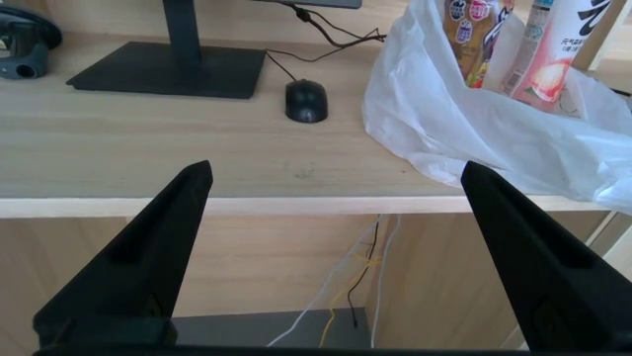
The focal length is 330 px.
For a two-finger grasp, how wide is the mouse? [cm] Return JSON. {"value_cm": 4.8}
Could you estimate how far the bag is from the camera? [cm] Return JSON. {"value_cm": 29.3}
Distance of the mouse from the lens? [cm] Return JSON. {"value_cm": 38.0}
